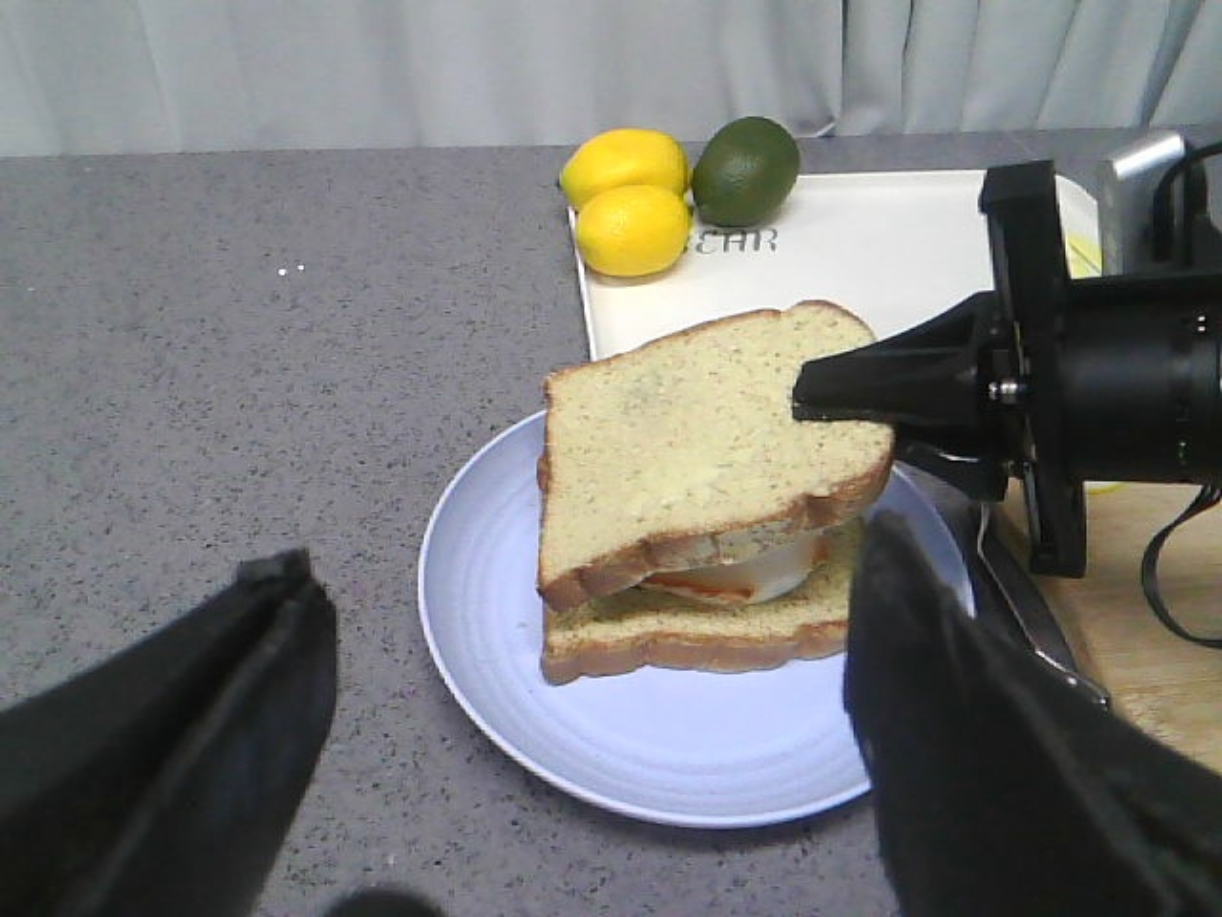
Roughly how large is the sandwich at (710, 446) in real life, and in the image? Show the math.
Actual size ≈ 14.2 cm
Opposite edges: (702, 323), (725, 672)
Size in pixels = sqrt((725 - 702)^2 + (672 - 323)^2) = 350 px
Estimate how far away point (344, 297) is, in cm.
58.3
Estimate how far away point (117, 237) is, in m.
0.63
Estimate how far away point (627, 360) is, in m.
0.40
